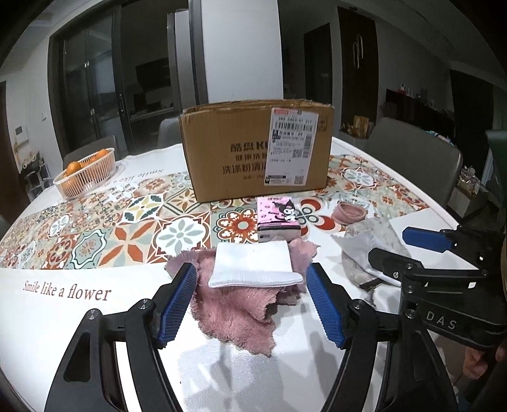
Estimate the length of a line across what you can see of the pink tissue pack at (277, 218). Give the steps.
Physical size ≈ 4.8 cm
Edge pixels: (257, 219), (297, 218)
Apparent size = √((297 − 257)² + (219 − 218)²) = 40 px
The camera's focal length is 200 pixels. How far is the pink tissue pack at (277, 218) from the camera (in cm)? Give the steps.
Depth = focal length × physical size / apparent size = 200 × 4.8 / 40 = 24.0 cm
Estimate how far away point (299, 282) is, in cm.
14.6
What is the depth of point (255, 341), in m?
0.14
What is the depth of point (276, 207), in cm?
24.8
